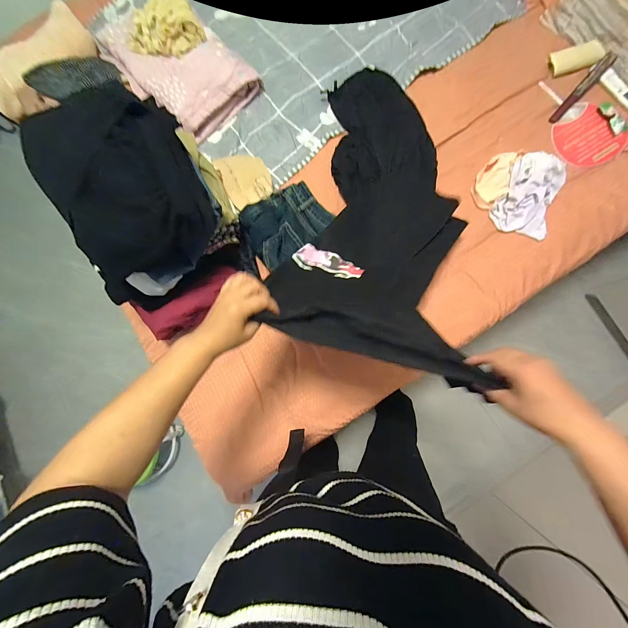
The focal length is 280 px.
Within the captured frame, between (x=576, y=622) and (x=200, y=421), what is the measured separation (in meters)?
1.01

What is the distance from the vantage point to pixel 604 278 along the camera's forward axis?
1.24 metres

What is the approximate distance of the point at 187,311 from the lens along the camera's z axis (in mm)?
724

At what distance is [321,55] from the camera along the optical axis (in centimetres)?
94.1

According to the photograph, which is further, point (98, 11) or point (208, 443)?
point (98, 11)

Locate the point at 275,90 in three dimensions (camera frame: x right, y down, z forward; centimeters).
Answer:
(-13.0, -75.3, 92.6)

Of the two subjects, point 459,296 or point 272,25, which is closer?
point 459,296

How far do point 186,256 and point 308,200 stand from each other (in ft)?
1.24

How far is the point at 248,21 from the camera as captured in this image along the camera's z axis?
104.2cm

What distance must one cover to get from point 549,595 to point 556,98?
1419mm

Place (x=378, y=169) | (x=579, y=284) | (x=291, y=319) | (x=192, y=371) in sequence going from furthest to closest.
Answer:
(x=579, y=284)
(x=378, y=169)
(x=291, y=319)
(x=192, y=371)

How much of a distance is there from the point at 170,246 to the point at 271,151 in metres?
0.52

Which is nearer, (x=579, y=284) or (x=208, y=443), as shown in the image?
(x=208, y=443)

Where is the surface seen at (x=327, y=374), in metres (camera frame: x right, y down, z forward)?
(0.036, 0.169, 0.766)

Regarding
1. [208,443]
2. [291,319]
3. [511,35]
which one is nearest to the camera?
[291,319]

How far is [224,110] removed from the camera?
0.88m

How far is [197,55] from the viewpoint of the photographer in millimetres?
821

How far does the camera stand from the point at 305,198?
78.3 centimetres

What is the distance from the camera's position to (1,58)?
2.959 ft

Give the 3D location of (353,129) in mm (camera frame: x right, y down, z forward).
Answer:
(128, -593, 884)

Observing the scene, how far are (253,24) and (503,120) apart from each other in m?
0.98

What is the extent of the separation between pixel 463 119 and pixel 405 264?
66.7 centimetres

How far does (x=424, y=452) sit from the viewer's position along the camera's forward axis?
134.2cm
